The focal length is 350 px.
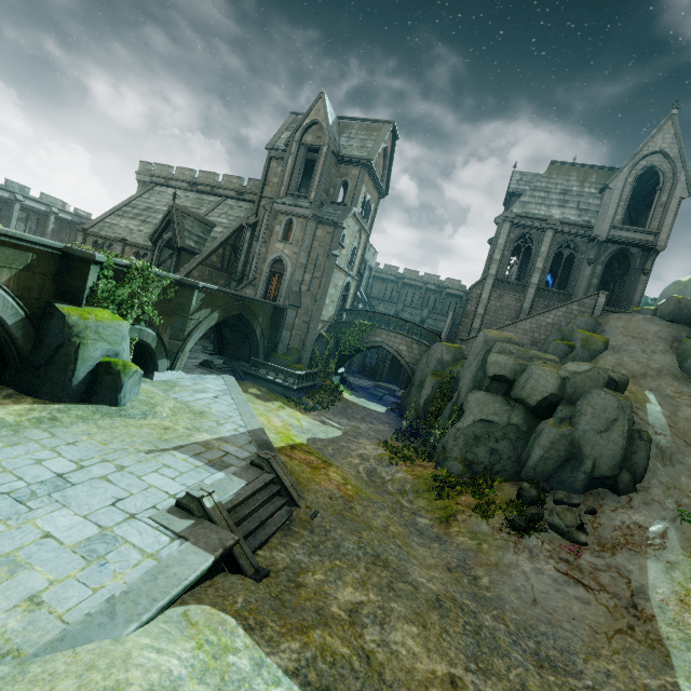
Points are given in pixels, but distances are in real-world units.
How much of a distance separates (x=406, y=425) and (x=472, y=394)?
300 inches

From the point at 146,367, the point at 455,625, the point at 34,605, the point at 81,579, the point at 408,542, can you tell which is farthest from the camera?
the point at 146,367

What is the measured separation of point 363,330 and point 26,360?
2187 cm

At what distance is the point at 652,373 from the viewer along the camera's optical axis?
62.0 feet

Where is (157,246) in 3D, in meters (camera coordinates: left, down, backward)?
(14.94, -7.83, -27.39)

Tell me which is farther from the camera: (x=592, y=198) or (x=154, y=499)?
(x=592, y=198)

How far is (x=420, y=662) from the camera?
22.2 feet

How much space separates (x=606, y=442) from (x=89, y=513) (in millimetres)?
16578

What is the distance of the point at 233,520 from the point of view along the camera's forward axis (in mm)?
8242

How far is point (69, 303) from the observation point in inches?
475

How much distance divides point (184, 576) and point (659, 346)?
25.9 metres

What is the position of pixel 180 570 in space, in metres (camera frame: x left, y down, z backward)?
(2.92, 4.00, -6.13)

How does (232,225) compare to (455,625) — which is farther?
(232,225)

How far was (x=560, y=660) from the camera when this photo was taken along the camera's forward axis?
822cm

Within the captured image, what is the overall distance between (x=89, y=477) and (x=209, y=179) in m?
34.0

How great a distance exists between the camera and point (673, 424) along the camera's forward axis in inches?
593

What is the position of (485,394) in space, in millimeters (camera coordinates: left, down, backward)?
(-7322, 2573, -18094)

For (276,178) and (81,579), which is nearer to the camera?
(81,579)

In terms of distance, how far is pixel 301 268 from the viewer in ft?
89.6

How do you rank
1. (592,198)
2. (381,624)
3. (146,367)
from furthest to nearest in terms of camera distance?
(592,198) → (146,367) → (381,624)

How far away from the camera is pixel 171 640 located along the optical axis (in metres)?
5.00

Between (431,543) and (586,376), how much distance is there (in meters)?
9.64

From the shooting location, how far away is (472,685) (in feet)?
21.8
